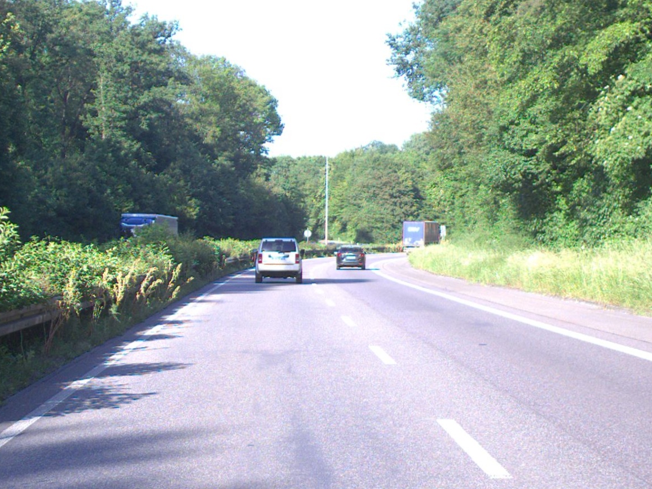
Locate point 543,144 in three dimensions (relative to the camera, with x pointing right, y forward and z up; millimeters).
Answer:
(8497, 75643, 3876)

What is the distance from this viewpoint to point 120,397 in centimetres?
1885

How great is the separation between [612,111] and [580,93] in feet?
5.32

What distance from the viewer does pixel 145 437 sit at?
49.3 ft

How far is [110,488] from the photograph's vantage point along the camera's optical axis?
12.0 metres

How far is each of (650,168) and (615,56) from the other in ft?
24.5

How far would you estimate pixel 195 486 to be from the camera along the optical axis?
12165 mm

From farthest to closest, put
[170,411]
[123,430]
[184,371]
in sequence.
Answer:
1. [184,371]
2. [170,411]
3. [123,430]

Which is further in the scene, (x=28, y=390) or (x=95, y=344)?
(x=95, y=344)

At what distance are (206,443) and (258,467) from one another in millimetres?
1554

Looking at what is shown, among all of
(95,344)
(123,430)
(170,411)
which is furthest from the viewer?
(95,344)

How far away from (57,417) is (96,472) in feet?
13.6

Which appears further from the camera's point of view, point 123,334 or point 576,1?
point 576,1

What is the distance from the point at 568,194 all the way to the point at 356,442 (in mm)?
66164

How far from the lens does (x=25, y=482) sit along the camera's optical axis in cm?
1208

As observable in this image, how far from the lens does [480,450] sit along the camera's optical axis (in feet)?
46.8

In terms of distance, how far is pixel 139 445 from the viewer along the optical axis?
14.4 metres

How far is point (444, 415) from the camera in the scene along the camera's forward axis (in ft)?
56.2

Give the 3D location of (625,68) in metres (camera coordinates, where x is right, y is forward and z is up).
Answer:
(10.09, 65.17, 5.88)

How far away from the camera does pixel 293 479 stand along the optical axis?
1254 centimetres

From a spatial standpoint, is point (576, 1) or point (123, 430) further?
point (576, 1)

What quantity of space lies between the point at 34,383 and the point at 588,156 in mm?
48653

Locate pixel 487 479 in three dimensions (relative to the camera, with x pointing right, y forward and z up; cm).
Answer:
(105, 1256, -152)
